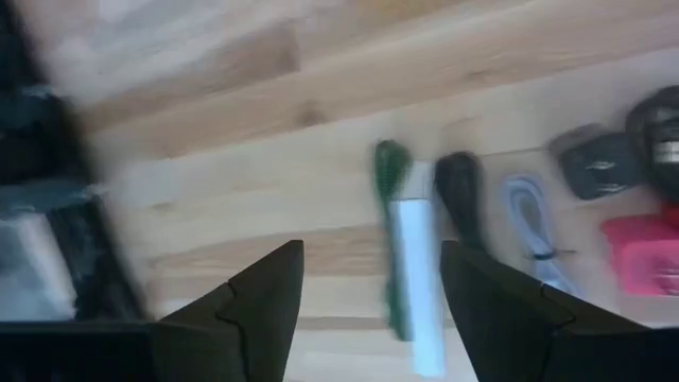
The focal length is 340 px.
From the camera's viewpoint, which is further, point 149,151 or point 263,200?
point 149,151

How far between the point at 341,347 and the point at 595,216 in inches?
9.60

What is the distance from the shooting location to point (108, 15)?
12.11 inches

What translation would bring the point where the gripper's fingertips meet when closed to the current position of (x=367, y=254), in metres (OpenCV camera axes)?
(0.012, 0.033, 0.184)

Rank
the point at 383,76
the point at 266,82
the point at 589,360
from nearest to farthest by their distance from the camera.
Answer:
the point at 589,360
the point at 383,76
the point at 266,82

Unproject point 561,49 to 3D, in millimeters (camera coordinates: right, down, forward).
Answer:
(132, -86, 204)

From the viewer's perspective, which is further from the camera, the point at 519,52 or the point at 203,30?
the point at 203,30

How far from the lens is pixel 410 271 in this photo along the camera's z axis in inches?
7.52

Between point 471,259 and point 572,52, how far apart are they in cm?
18.4

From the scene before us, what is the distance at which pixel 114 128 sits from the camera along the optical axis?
1.148ft

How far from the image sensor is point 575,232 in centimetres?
23.3

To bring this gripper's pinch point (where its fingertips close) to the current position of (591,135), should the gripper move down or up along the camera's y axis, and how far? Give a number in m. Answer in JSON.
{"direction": "up", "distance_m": 0.051}

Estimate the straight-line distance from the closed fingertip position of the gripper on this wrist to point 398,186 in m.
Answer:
0.15

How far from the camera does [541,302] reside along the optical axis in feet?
0.22

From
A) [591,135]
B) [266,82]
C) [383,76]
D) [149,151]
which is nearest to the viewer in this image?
[591,135]

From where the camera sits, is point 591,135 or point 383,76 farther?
point 383,76

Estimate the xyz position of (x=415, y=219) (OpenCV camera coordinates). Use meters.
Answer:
(0.039, 0.014, 0.180)

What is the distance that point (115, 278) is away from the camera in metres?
0.40

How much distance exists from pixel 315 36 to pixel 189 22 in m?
0.11

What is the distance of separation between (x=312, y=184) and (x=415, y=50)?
0.13m

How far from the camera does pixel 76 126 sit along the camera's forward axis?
0.37 meters

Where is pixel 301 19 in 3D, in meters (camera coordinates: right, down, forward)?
(-0.029, -0.126, 0.250)

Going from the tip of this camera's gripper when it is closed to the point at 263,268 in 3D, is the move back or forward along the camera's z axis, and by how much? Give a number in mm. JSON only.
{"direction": "back", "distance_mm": 28}

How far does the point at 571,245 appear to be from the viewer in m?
0.24

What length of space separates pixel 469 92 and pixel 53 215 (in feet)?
1.51

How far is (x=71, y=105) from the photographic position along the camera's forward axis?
359 millimetres

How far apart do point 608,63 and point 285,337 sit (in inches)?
9.15
